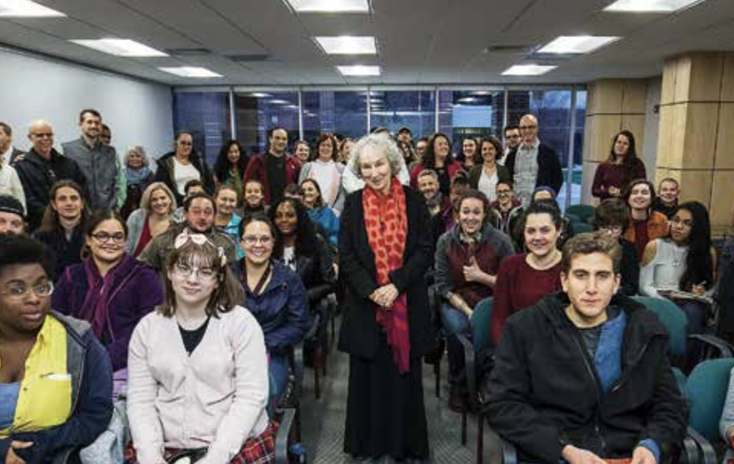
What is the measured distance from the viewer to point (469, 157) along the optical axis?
19.7 feet

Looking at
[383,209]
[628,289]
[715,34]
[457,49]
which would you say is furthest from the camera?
[457,49]

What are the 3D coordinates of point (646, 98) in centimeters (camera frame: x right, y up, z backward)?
(488, 234, -960)

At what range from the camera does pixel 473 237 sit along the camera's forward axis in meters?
3.33

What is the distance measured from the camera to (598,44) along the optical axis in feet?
20.4

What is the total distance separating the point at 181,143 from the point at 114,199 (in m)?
0.84

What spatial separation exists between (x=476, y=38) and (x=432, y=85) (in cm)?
534

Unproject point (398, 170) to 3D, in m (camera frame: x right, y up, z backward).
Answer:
(0.15, 0.29, -2.60)

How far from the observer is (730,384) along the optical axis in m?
2.00

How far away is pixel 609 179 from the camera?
18.3 feet

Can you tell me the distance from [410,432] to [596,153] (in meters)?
8.76

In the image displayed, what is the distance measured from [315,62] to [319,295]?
16.7 ft

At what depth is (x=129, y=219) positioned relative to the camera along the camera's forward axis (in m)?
3.77

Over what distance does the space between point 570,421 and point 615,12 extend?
3.92 meters

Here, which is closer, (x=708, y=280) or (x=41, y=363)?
(x=41, y=363)

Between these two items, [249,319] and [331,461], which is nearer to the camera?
[249,319]

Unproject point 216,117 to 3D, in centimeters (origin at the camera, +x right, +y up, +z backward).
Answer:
(-319, 241, -1160)

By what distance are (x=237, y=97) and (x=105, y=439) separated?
33.7 feet

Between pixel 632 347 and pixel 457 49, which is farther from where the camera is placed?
pixel 457 49

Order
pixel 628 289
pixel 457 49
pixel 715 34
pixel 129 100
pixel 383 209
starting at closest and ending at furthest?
pixel 383 209
pixel 628 289
pixel 715 34
pixel 457 49
pixel 129 100

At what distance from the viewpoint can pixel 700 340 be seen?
2818 mm

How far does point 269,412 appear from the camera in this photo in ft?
7.23

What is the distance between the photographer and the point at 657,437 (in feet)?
5.86
